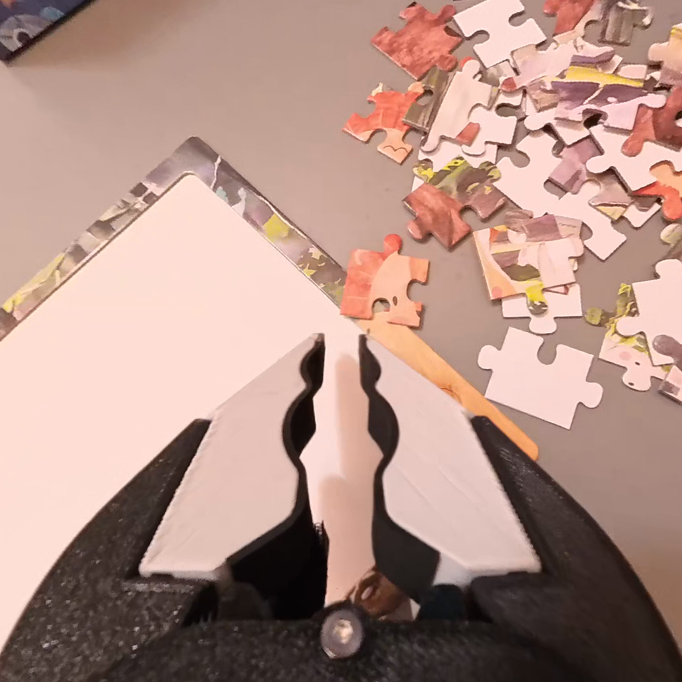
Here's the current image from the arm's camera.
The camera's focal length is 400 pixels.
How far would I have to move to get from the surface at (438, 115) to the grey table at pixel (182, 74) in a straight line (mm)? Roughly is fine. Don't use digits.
one hundred thirty-three millimetres

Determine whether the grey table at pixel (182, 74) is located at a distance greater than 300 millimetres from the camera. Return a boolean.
false

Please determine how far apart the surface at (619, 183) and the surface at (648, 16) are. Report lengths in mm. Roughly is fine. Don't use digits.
eighty-eight millimetres

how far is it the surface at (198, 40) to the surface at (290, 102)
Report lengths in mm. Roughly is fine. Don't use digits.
sixty-five millimetres

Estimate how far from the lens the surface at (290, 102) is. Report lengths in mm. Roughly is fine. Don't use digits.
two hundred seven millimetres

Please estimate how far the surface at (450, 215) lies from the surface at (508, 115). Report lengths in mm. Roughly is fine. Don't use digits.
fifty-seven millimetres

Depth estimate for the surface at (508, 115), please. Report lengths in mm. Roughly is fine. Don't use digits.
one hundred ninety-two millimetres

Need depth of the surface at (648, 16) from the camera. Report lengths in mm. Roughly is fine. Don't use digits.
one hundred ninety-six millimetres

